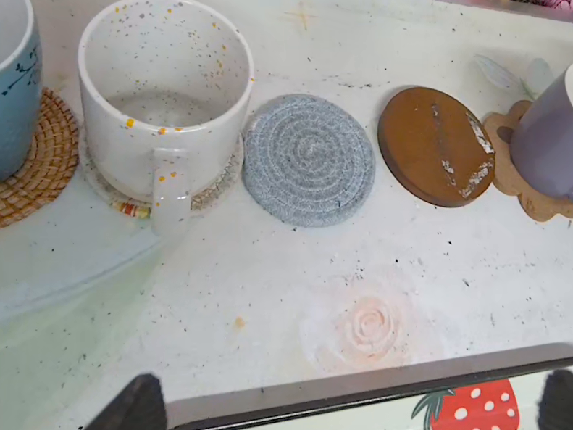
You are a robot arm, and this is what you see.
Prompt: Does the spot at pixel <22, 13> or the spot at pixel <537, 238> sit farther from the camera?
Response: the spot at pixel <537, 238>

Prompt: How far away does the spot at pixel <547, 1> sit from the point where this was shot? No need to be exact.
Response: 59 cm

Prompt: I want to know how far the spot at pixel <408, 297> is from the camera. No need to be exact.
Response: 36 cm

